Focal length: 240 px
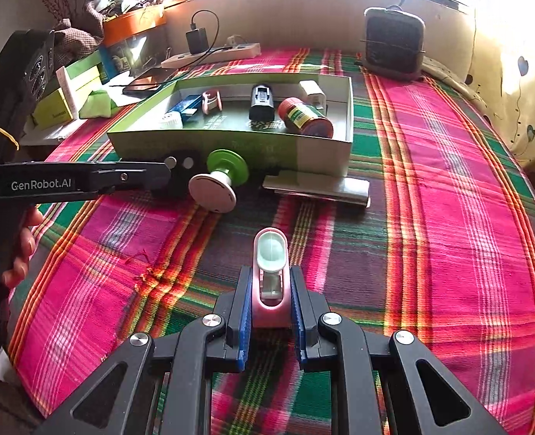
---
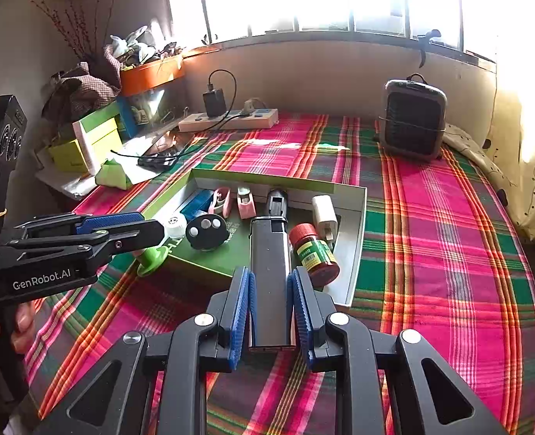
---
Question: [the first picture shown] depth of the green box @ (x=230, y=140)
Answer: 172 millimetres

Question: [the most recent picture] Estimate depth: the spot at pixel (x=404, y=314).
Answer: 170 millimetres

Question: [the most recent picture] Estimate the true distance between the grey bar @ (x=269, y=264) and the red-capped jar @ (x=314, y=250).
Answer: 84 millimetres

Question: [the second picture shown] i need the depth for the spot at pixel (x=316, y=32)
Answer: 449 millimetres

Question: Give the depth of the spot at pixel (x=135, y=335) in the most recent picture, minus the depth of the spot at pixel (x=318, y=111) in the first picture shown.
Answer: -118 millimetres

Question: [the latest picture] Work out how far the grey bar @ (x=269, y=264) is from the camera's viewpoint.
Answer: 123 millimetres

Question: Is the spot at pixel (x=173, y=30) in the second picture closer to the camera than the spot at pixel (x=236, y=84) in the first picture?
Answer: no

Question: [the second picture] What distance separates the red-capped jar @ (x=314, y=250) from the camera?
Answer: 197 millimetres

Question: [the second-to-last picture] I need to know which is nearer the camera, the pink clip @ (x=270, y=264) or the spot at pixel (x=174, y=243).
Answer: the pink clip @ (x=270, y=264)

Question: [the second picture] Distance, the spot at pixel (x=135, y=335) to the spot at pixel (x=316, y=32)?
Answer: 648 millimetres

